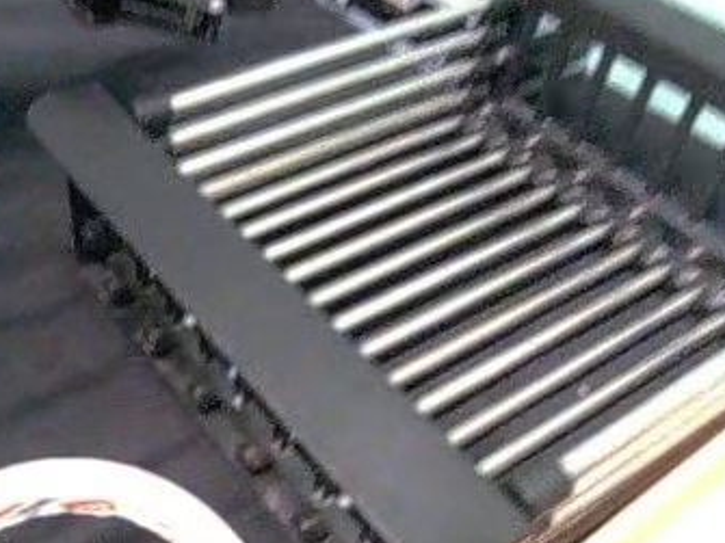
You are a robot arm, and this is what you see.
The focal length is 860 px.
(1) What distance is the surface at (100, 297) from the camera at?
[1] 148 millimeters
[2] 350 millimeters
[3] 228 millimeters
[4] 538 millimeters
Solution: [2]
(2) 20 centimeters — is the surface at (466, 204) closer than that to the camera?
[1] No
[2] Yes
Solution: [1]
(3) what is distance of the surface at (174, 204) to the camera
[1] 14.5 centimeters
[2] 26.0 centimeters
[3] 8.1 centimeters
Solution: [2]
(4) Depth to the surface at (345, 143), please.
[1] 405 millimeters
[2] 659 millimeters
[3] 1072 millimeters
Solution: [1]
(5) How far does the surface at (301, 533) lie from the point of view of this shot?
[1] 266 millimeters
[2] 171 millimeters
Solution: [1]
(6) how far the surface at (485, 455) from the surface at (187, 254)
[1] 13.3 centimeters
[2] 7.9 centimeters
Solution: [1]
